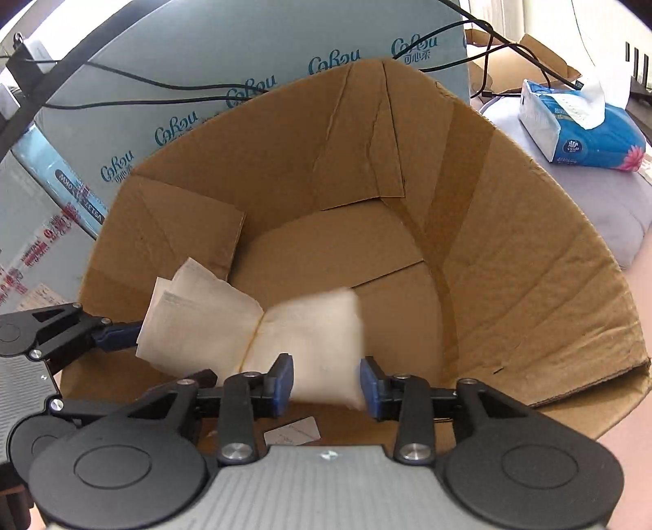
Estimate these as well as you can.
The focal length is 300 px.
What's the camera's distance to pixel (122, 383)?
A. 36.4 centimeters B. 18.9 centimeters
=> B
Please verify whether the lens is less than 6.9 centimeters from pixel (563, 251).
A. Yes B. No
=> B
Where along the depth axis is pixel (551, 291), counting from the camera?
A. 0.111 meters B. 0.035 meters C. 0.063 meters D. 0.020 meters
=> A
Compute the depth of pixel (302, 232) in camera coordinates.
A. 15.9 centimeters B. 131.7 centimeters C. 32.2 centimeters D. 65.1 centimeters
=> C
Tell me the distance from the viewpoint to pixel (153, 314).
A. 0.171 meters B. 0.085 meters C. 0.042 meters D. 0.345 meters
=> A
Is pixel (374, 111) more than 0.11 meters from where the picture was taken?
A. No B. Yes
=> B
